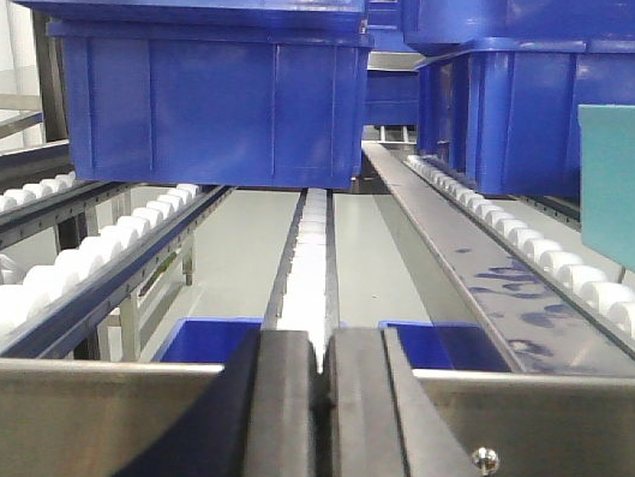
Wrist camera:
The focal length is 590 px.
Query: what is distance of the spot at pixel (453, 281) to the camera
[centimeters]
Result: Roughly 32.7 centimeters from the viewpoint.
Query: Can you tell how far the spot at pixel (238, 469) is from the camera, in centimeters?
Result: Somewhere near 7.6 centimeters.
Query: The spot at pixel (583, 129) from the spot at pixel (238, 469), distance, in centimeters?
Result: Just about 46.8 centimeters.
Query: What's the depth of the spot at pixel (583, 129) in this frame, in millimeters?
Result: That's 472 millimeters.
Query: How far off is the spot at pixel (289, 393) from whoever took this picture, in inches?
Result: 3.7 inches.
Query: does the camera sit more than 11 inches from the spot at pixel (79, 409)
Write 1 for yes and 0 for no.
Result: 0
